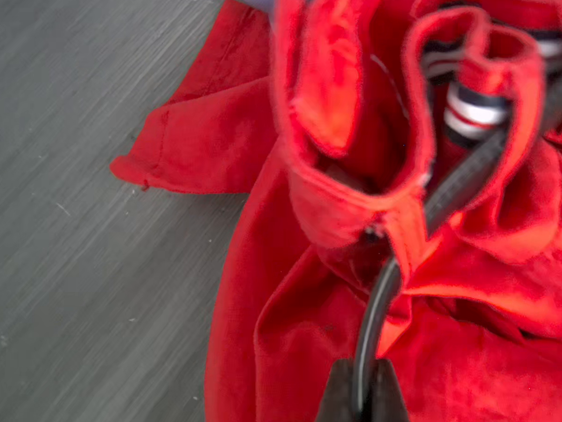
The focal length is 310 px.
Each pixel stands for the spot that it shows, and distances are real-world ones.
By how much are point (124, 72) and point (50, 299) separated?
0.155 m

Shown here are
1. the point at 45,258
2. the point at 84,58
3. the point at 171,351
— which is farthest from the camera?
the point at 84,58

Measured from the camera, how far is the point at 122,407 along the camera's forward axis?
0.746ft

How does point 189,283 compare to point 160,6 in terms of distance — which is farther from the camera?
point 160,6

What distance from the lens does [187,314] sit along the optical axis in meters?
0.230

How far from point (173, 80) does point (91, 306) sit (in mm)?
157

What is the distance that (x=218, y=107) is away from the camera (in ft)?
0.714

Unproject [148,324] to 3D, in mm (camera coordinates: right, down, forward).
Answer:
(-82, 69, 233)

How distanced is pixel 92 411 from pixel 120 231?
0.104m

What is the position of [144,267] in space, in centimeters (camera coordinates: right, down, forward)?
(-8.7, 3.5, 23.9)

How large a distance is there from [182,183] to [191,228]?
3.1 centimetres

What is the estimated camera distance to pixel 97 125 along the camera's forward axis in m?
0.262

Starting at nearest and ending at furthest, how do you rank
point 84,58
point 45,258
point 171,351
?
point 171,351 < point 45,258 < point 84,58

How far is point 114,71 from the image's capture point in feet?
0.877

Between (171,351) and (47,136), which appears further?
(47,136)

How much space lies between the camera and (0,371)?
243 mm

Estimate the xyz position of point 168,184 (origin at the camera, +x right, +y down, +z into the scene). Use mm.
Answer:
(-69, -17, 226)

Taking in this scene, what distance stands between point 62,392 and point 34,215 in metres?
0.109

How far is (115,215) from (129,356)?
0.289ft

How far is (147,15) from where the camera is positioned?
0.891 ft

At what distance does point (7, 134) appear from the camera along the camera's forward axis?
271 mm

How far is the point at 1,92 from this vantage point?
0.910 feet

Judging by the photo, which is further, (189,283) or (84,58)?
(84,58)
